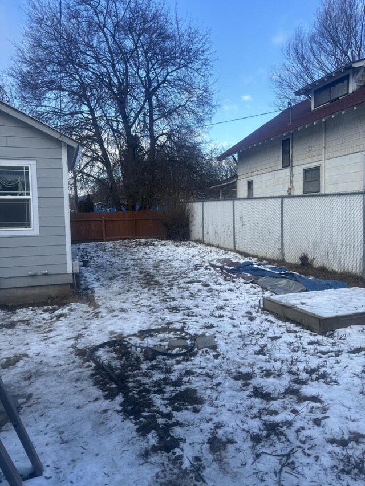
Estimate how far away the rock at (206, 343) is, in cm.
519.9
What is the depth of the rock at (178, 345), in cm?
517.6
